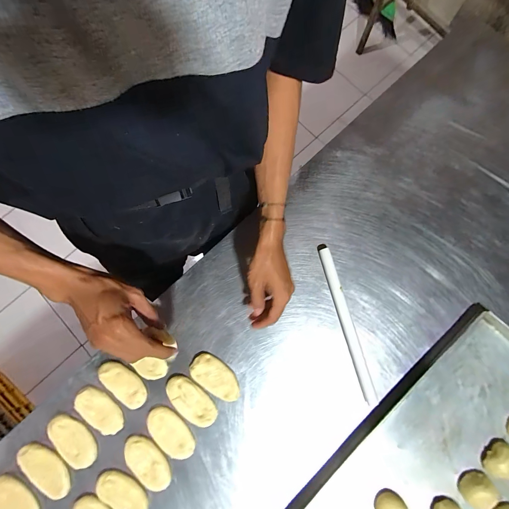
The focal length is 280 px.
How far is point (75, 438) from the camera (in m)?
0.486
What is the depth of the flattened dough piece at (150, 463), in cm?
48.7
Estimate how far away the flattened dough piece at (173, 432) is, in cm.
50.3
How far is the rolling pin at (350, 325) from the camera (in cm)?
53.6
